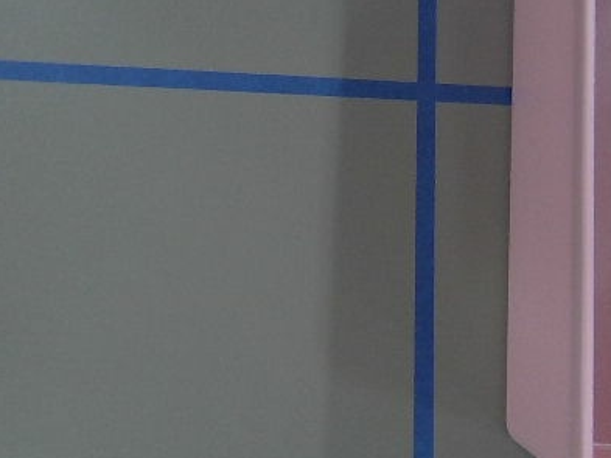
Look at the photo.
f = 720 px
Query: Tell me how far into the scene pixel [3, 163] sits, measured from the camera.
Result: About 35.2cm.
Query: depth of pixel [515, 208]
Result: About 36.3cm.
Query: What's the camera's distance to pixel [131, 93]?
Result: About 36.2cm.
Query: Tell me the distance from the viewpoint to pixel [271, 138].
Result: About 36.6cm.
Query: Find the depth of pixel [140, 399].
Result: About 34.5cm.
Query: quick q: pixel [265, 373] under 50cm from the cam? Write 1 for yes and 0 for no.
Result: 1
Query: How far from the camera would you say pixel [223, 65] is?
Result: About 36.8cm.
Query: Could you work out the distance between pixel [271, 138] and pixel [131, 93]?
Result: About 7.4cm.
